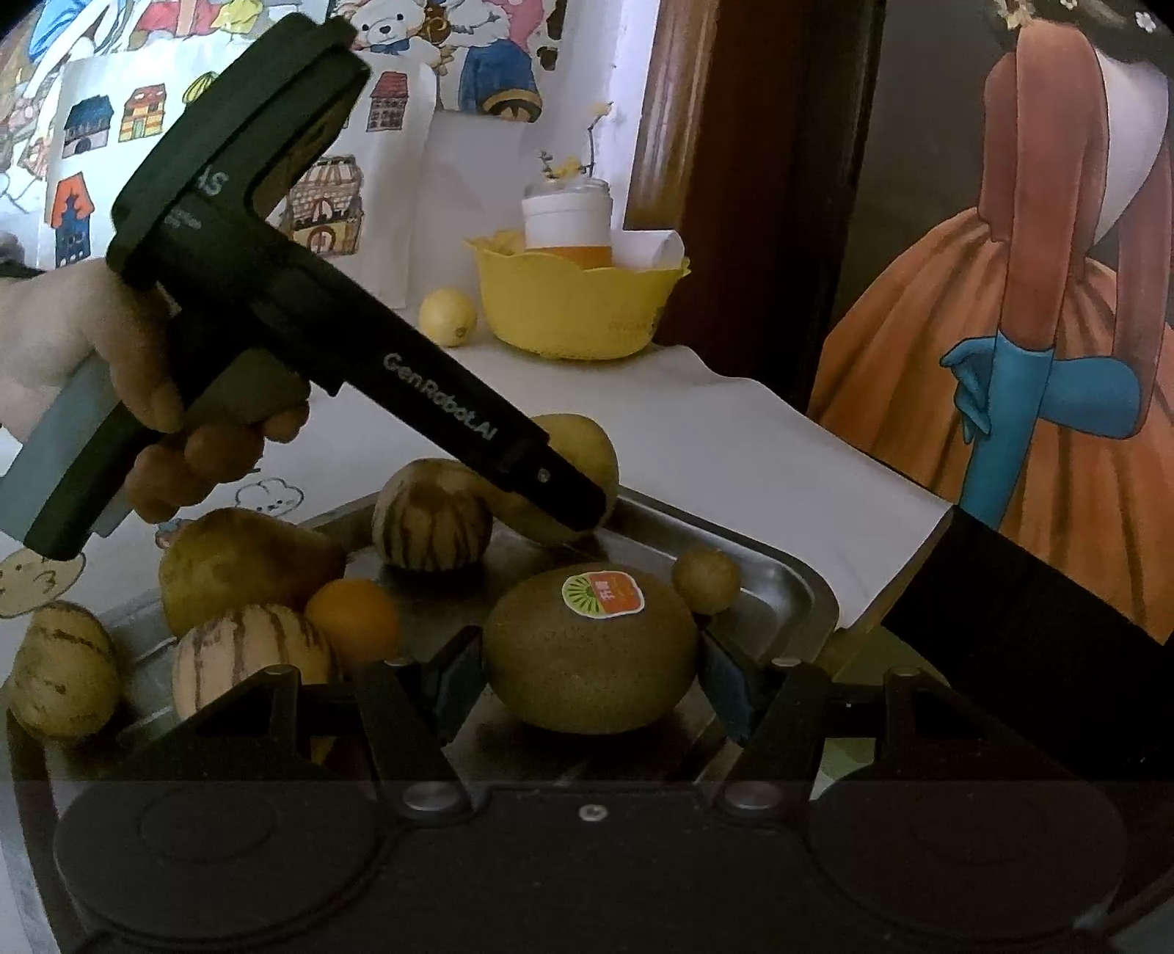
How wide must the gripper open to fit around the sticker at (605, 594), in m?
0.019 m
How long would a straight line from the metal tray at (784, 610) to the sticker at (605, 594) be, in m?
0.113 m
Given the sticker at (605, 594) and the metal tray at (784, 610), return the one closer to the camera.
the sticker
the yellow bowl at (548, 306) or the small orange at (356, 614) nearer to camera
the small orange
